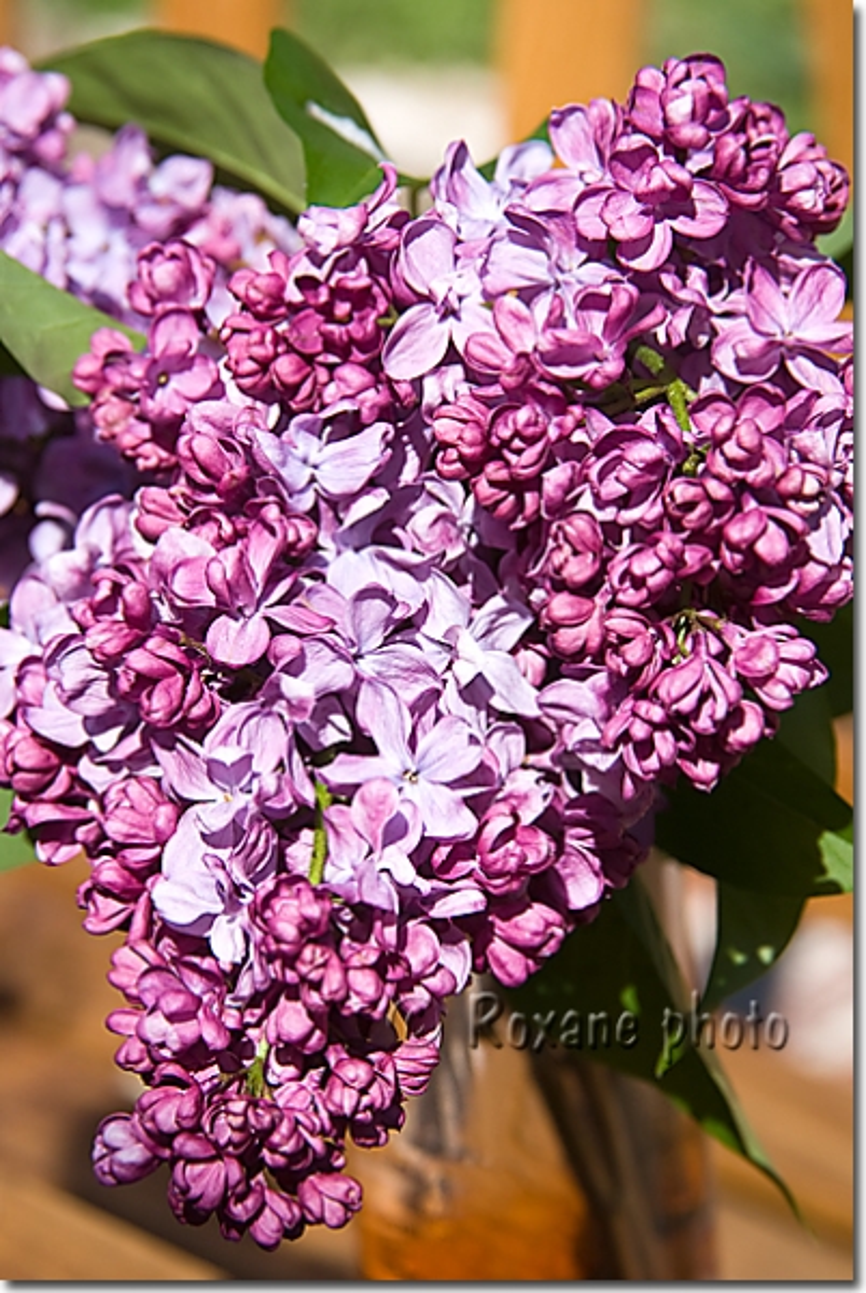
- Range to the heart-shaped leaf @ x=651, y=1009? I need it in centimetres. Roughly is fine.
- In this image, the depth of the heart-shaped leaf @ x=651, y=1009 is roughly 55 cm.
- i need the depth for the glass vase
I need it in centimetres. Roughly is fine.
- The distance between the camera and the glass vase comes out to 66 cm.
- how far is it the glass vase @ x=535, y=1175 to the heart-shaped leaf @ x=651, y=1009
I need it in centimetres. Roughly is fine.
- From the glass vase @ x=535, y=1175 to the heart-shaped leaf @ x=651, y=1009 it is 13 cm.
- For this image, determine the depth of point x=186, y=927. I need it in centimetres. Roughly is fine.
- Point x=186, y=927 has a depth from the camera of 45 cm.
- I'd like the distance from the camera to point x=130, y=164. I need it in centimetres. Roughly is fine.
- The distance between the camera and point x=130, y=164 comes out to 57 cm.
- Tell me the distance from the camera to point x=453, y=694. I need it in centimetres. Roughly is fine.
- In this image, the depth of point x=453, y=694 is roughly 46 cm.
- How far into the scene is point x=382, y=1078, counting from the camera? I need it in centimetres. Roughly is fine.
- In this image, the depth of point x=382, y=1078 is roughly 45 cm.
